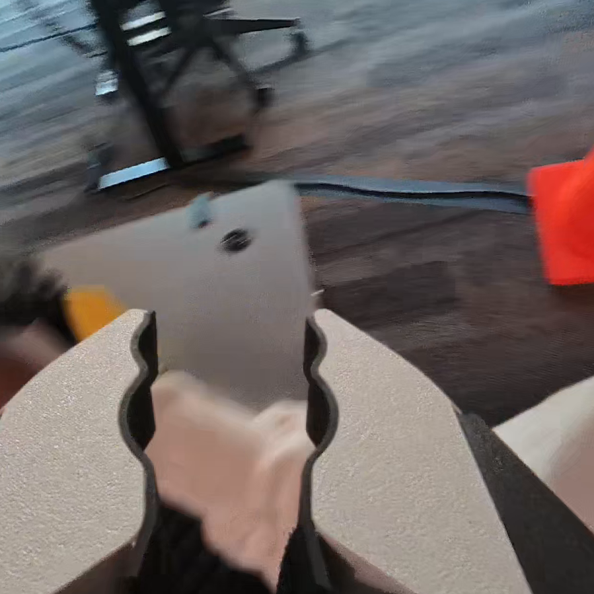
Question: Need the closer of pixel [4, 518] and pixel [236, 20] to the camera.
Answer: Pixel [4, 518].

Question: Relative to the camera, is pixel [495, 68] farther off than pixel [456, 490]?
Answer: Yes.

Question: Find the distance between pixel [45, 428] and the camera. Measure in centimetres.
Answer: 8.3 cm.

